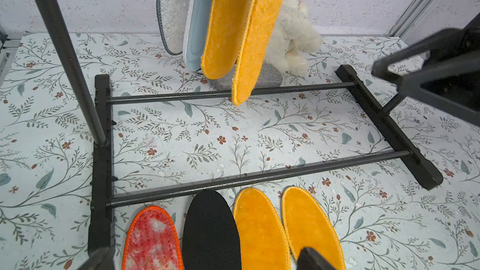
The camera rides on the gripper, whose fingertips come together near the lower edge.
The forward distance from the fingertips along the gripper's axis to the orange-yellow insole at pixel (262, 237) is 15.2 cm.
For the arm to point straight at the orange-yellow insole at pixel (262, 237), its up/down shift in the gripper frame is 17.2 cm down.
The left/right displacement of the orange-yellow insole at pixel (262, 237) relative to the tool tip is 7.2 cm to the right.
